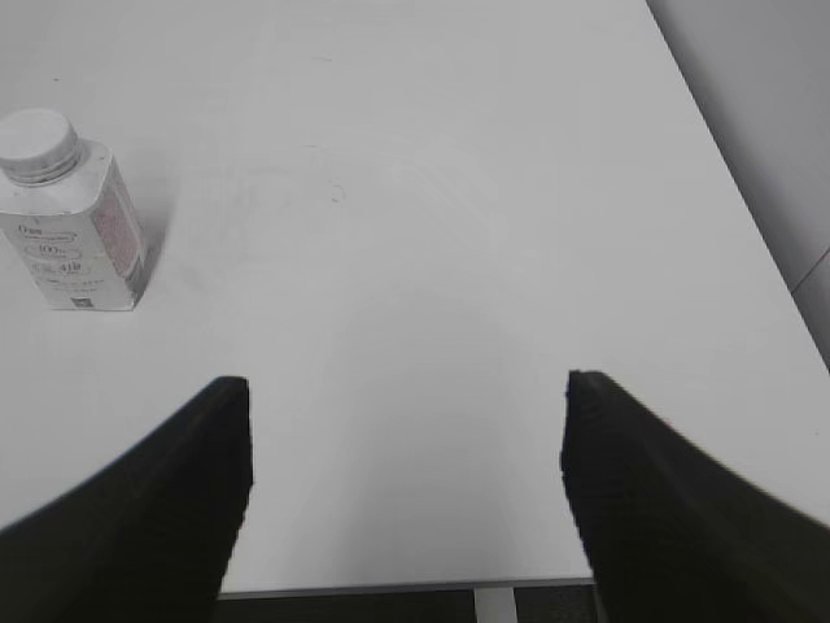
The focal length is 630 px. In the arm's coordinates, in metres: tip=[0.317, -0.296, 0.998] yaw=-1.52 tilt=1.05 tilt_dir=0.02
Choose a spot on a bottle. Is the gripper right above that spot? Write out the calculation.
Bottle: at (77, 227)
Where the gripper would land: (377, 621)
Gap right in the image ≈ -0.165 m
Gap up in the image ≈ 0.178 m
Image right, in the arm's axes = (cos(yaw), sin(yaw)) = (cos(-1.52), sin(-1.52)) = (0.051, -0.999)
Image up, in the arm's axes = (-sin(yaw), cos(yaw)) = (0.999, 0.051)
Move = gap right * image right + gap up * image up = -0.165 * (0.051, -0.999) + 0.178 * (0.999, 0.051) = (0.169, 0.174) m
New position = tip + move = (0.317, -0.296) + (0.169, 0.174) = (0.486, -0.122) m
Length of the move = sqrt(0.169^2 + 0.174^2) = 0.243 m
Lined up (within 0.02 m)? 0.243 >= 0.02, so no
